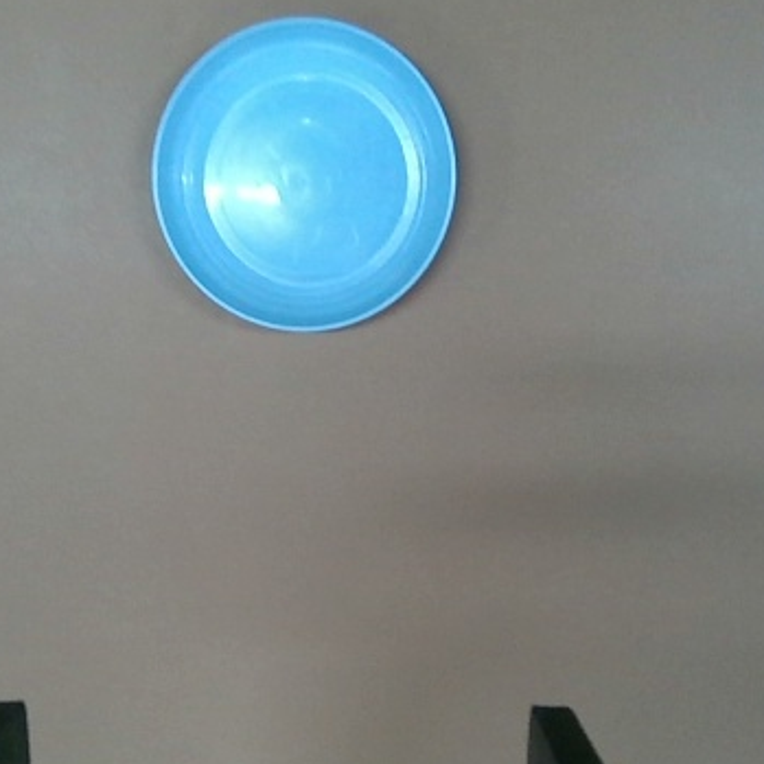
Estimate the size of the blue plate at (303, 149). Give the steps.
Actual size ≈ 19.9 cm
Edge pixels: (304, 18), (304, 329)
Apparent size = 329 - 18 = 311 px
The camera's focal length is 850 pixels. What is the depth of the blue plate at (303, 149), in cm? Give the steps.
Depth = focal length · actual size / apparent size = 850 · 19.9 / 311 = 54.4 cm
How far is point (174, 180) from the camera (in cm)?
56.7
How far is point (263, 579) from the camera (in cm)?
63.4
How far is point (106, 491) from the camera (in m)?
0.62
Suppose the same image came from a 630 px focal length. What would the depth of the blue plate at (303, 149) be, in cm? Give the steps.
Depth = focal length · actual size / apparent size = 630 · 19.9 / 311 = 40.3 cm
